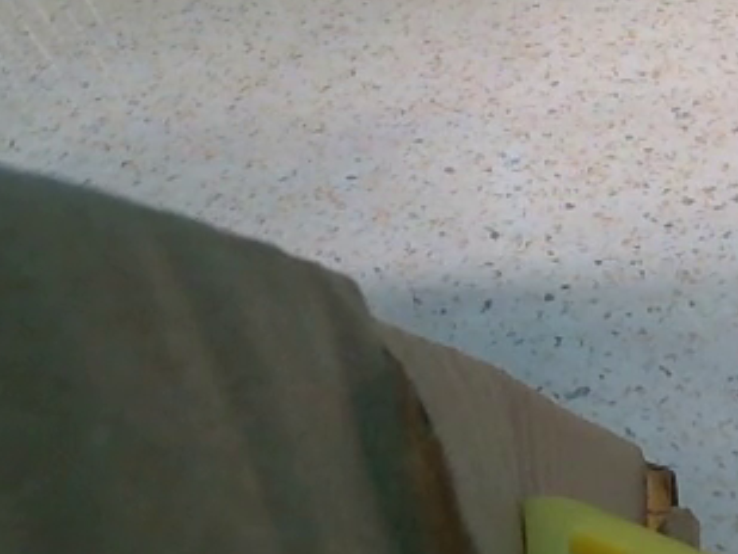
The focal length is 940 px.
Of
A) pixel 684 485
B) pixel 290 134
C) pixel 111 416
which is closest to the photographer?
pixel 111 416

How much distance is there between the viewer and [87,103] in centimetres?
46.4

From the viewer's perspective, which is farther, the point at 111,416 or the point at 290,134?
the point at 290,134

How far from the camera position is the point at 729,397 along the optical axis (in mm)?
253

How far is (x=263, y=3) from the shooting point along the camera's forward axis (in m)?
0.486

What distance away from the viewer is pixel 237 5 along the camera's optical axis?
1.613 feet

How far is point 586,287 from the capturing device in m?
0.295

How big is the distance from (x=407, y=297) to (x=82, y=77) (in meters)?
0.251

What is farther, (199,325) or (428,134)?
(428,134)

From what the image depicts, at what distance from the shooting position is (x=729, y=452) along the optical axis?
0.795ft

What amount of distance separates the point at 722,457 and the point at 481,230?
12.0 cm

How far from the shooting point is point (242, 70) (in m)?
0.445

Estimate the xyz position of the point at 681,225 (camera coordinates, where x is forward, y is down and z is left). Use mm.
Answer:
(300, -17, -104)

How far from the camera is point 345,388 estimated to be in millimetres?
69

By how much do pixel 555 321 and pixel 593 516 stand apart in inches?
8.20

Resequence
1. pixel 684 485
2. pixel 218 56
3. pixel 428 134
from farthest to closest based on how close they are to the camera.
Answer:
pixel 218 56 > pixel 428 134 > pixel 684 485

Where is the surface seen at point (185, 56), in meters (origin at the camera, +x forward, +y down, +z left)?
(0.471, -0.109, 0.089)

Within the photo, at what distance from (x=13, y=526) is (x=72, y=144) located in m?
0.418

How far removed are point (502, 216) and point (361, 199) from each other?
5.8cm

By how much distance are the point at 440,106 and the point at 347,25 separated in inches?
3.63

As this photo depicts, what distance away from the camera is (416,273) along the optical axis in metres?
0.323

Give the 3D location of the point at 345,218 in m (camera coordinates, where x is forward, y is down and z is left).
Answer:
(0.353, -0.022, 0.008)

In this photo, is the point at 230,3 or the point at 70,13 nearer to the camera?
the point at 230,3
